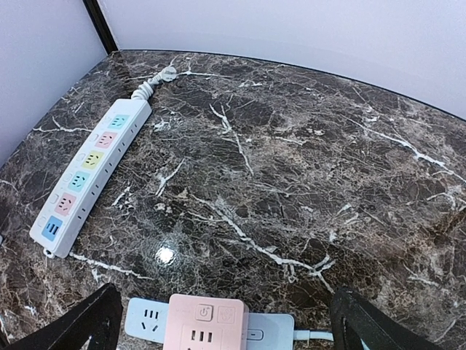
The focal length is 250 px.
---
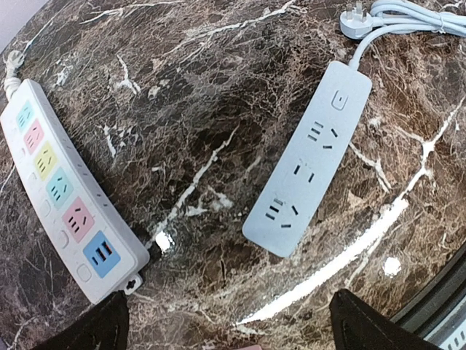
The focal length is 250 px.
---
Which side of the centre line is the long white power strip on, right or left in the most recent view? left
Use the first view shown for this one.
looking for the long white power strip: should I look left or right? left
